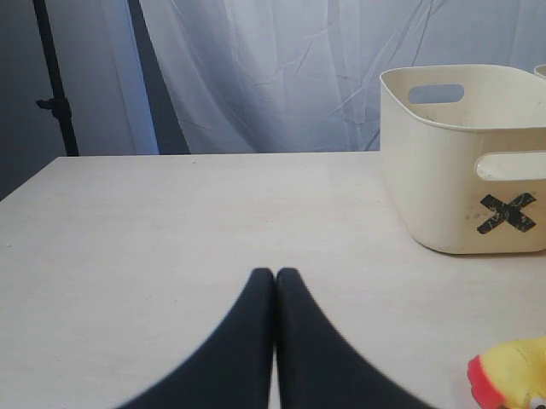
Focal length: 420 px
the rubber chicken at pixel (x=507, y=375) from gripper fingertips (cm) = 24.0
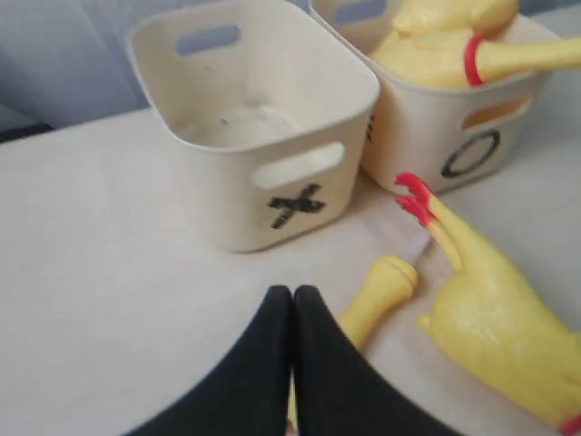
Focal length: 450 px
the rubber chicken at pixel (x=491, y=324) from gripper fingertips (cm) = 22.3
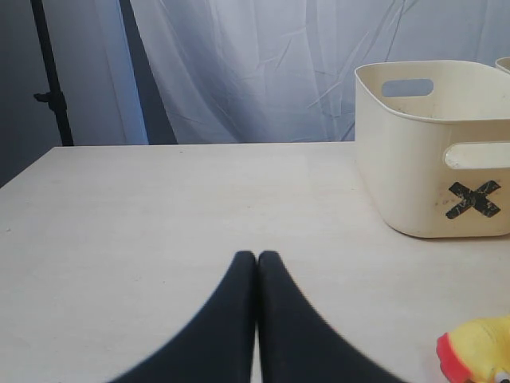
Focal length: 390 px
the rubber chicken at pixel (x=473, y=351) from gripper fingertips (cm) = 24.0
